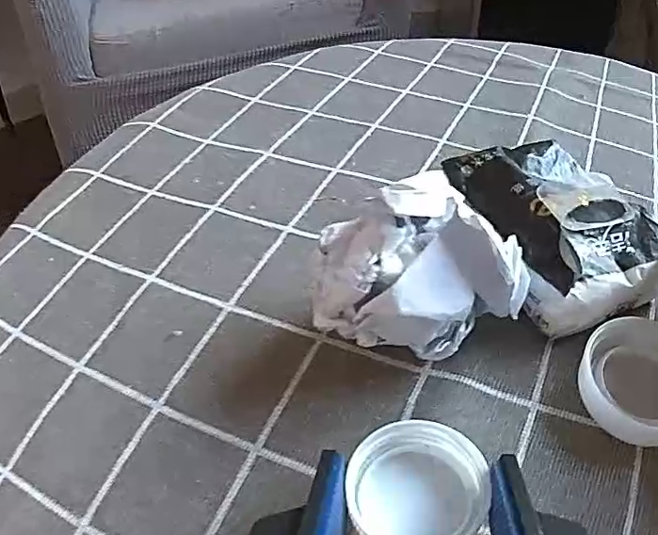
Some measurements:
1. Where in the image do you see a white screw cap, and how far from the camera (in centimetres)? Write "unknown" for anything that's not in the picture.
x=417, y=503, 11.6 cm
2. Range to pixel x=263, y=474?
I'd say 13.8 cm.
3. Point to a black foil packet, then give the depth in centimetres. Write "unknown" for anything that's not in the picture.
x=563, y=235, 16.0 cm
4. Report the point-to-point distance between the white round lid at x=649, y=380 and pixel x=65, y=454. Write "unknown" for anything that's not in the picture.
roughly 16.9 cm
